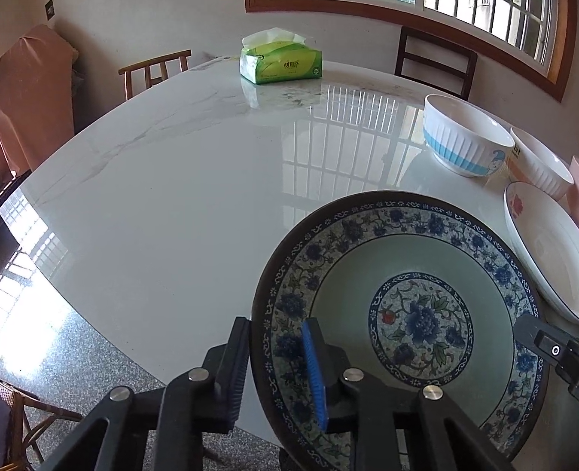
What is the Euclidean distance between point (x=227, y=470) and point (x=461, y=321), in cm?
78.0 cm
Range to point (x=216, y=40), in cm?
103.1 cm
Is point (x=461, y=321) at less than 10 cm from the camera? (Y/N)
N
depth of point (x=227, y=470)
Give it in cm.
51.8 cm
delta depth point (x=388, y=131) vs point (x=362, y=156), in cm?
4.6 cm
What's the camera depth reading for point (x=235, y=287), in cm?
15.9 cm
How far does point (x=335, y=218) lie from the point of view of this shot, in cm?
16.6 cm
